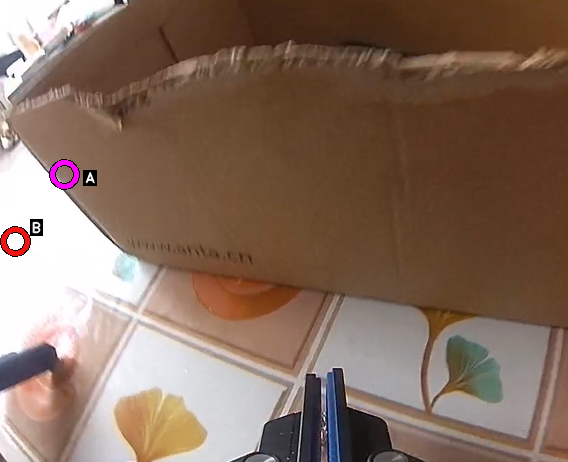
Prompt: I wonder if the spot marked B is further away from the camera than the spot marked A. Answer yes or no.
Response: yes

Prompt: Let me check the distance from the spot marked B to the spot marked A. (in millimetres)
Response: 185 mm

